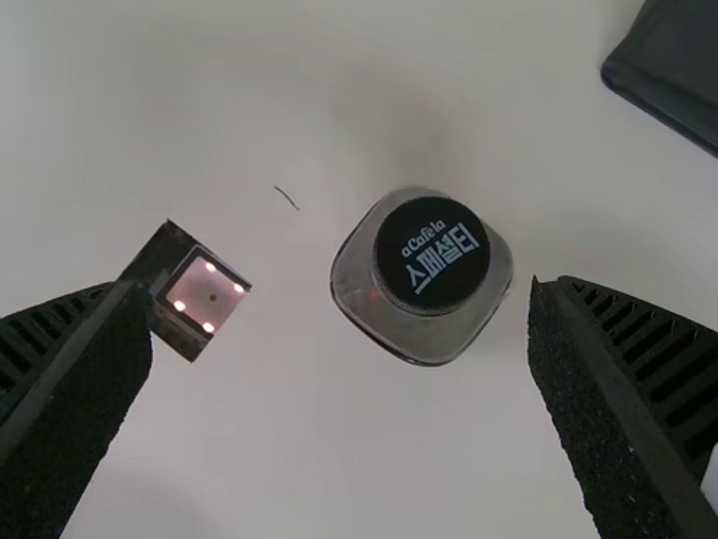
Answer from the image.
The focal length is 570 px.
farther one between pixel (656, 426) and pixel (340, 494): Pixel (340, 494)
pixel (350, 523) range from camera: 13in
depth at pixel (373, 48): 15in
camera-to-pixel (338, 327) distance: 14in
